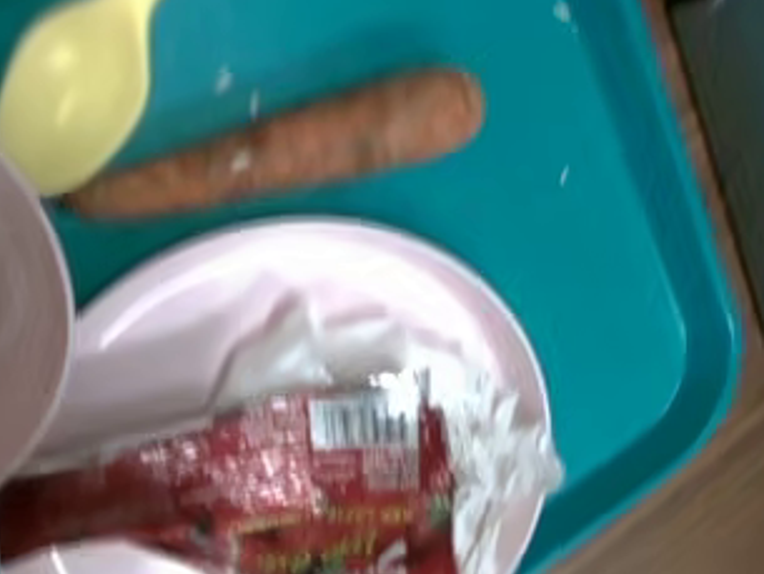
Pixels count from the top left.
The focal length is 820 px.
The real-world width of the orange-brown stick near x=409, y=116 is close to 20 mm.
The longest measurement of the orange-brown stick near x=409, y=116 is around 121 mm.
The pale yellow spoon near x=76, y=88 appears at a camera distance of 211 mm.
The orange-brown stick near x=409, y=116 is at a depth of 233 mm.
